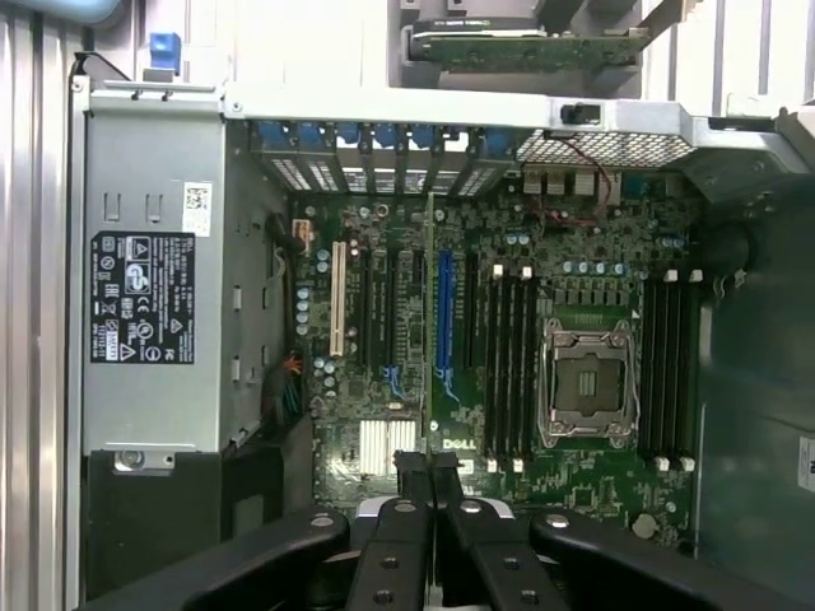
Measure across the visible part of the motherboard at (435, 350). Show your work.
Physical span: about 29.4 cm
Edges: (297, 346), (669, 358)
Span in the image = sqrt((669 - 297)^2 + (358 - 346)^2) = 372 px
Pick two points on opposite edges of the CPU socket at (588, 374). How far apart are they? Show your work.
Physical span: about 8.4 cm
Edges: (587, 436), (589, 331)
Span in the image = sqrt((589 - 587)^2 + (436 - 331)^2) = 105 px
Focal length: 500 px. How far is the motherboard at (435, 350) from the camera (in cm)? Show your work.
Depth = focal length * physical span / span in the image = 500 * 29.4 / 372 = 39.5 cm
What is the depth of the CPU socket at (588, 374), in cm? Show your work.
Depth = focal length * physical span / span in the image = 500 * 8.4 / 105 = 40.0 cm
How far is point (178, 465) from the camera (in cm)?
24.3
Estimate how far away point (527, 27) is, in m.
0.329
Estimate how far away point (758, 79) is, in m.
0.420
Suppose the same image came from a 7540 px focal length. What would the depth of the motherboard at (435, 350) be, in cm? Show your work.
Depth = focal length * physical span / span in the image = 7540 * 29.4 / 372 = 595.9 cm
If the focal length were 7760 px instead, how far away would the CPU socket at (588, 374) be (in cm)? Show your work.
Depth = focal length * physical span / span in the image = 7760 * 8.4 / 105 = 620.8 cm
